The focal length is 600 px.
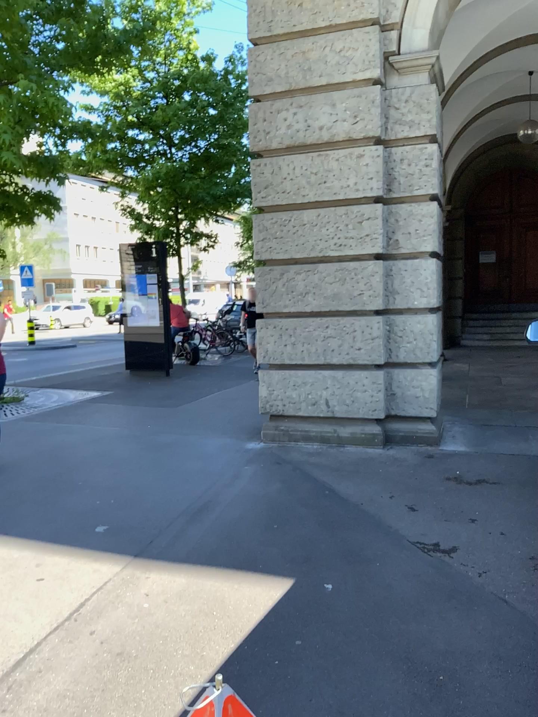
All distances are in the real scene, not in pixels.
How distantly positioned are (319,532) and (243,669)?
56.2 inches

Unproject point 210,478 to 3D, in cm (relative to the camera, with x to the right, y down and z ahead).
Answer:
(-48, 97, 477)

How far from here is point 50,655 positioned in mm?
2398

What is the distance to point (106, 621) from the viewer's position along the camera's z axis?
8.75 feet

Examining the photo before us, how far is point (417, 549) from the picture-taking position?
3438mm

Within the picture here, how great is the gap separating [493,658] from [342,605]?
693 millimetres

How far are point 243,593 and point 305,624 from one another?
1.29 ft

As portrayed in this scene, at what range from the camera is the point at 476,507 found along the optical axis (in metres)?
4.06

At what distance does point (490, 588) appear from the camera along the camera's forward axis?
9.75 ft

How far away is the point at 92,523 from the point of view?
12.7 ft

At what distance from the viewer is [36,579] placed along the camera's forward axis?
3092mm

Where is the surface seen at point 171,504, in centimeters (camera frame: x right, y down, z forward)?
(-70, 104, 421)

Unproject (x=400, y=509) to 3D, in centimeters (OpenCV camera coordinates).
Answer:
(88, 104, 406)

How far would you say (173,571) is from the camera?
10.4 ft

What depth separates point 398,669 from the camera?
2.33 meters
